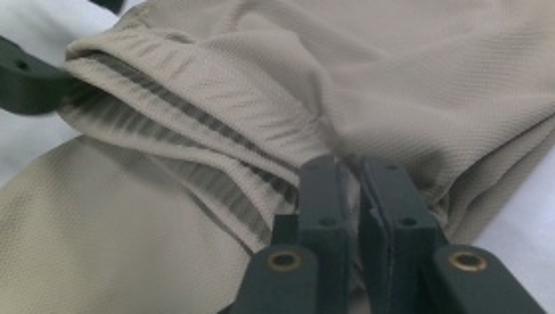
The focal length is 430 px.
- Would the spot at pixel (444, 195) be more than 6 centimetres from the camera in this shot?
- Yes.
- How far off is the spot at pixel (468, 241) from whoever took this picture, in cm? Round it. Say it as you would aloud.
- Eleven centimetres.
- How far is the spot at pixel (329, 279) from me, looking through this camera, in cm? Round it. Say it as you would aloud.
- Seven centimetres.
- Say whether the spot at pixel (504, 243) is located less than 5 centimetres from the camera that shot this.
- No.
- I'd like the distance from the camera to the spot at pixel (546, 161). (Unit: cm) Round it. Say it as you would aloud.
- Thirteen centimetres.
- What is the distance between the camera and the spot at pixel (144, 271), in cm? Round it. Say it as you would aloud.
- Eleven centimetres.
